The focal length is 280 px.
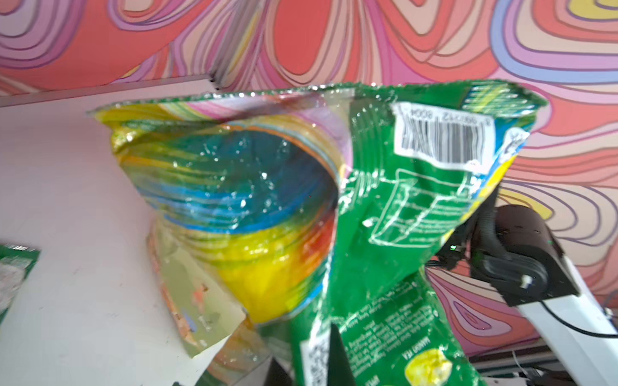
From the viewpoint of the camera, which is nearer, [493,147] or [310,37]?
[493,147]

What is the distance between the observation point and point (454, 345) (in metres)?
0.12

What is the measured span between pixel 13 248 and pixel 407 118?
52.9 centimetres

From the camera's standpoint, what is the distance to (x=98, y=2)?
48.0 cm

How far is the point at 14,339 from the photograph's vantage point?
1.138 ft

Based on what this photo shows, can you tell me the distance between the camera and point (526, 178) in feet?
1.78

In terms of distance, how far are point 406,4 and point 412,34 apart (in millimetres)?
52

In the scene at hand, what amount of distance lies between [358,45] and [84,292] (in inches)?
25.71

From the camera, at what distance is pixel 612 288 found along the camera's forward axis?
0.54m

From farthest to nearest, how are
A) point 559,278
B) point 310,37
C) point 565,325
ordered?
point 310,37 > point 565,325 > point 559,278

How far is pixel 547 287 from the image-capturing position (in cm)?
26.5

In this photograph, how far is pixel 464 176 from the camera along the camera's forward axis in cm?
8.8

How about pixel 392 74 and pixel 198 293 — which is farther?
pixel 392 74

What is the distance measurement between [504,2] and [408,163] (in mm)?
561

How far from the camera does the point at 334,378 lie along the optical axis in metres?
0.07

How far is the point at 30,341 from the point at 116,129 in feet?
1.52

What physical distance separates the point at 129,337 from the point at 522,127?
1.678 ft

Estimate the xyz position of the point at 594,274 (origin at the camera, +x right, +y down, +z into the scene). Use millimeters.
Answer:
(525, 140, 542)

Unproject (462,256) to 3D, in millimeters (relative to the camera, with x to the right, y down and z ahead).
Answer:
(157, 61, 298)

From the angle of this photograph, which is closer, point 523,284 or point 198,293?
point 523,284

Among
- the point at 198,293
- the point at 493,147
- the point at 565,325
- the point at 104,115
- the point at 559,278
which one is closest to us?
the point at 104,115

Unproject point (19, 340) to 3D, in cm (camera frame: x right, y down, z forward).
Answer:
(-36.7, 17.4, 34.9)

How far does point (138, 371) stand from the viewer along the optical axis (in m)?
0.40
